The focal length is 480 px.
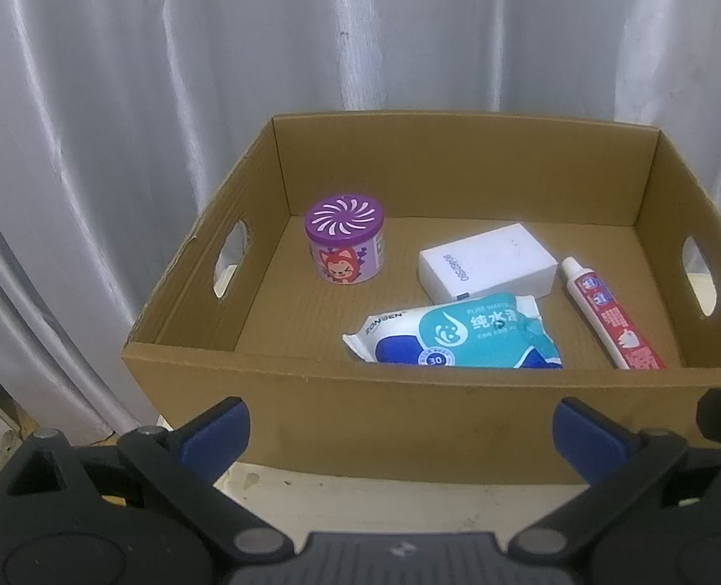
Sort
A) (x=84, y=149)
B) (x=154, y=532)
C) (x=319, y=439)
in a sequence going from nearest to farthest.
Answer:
(x=154, y=532)
(x=319, y=439)
(x=84, y=149)

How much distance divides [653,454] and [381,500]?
0.781 feet

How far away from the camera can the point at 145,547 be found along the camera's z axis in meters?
0.054

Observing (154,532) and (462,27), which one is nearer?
(154,532)

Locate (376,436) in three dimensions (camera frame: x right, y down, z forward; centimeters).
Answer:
(0.8, 7.8, 25.1)

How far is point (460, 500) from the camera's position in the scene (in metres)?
0.280

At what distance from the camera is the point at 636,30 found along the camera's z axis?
38.3cm

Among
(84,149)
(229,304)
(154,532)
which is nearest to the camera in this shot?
(154,532)

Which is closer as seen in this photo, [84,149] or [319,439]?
[319,439]

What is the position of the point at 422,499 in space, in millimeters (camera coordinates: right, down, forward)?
(38, 133, 283)

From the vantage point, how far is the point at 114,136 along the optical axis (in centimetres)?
46.3

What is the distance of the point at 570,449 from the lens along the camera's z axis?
119mm

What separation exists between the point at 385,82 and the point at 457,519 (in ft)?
1.246

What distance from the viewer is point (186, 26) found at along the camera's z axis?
15.32 inches

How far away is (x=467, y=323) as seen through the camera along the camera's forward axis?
0.308 m

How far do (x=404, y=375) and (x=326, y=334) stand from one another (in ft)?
0.492

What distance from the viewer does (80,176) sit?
17.68 inches

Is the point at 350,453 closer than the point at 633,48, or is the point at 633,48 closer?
the point at 350,453

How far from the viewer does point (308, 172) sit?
415mm

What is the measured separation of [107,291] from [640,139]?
60.7 cm

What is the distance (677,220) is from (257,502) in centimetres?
39.1

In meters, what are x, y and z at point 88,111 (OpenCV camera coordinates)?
(-0.296, -0.191, 0.425)

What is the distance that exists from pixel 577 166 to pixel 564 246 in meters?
0.074
